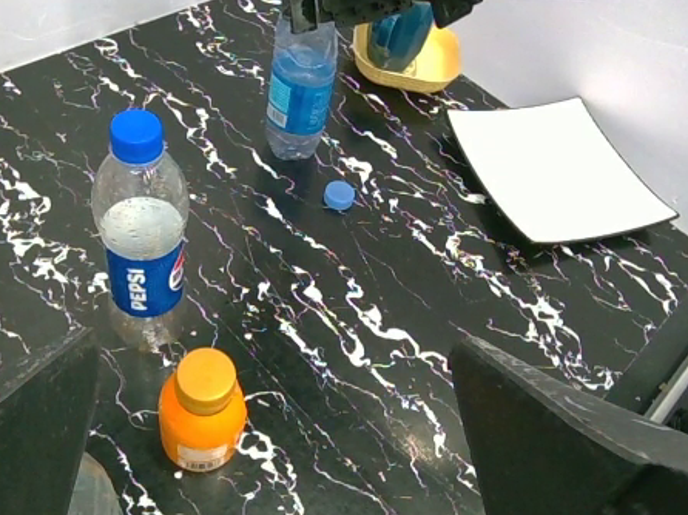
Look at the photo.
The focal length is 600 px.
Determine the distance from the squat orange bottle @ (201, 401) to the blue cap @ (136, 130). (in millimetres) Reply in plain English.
Approximately 171 mm.
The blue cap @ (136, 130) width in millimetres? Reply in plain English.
I'd say 29 mm.
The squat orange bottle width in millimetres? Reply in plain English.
Just about 60 mm.
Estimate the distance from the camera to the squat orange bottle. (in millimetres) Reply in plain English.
It's roughly 382 mm from the lens.
